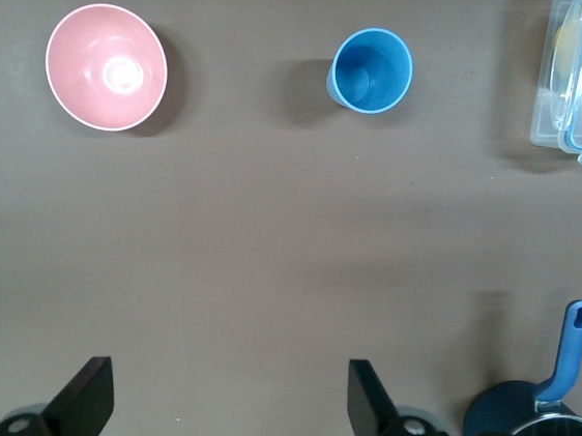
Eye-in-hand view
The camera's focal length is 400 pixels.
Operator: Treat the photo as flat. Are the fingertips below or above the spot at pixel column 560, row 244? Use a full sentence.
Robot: The fingertips appear below the spot at pixel column 560, row 244 in the photo.
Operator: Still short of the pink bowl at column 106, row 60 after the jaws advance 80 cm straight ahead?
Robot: No
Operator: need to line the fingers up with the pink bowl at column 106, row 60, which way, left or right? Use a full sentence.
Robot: Relative to the gripper, the pink bowl at column 106, row 60 is on the left.
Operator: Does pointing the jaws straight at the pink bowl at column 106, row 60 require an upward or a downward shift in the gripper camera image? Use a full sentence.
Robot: In my own camera frame, to point at the pink bowl at column 106, row 60 I have to go up.
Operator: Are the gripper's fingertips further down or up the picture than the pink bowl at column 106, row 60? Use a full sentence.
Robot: In the picture, the gripper's fingertips appear further down.
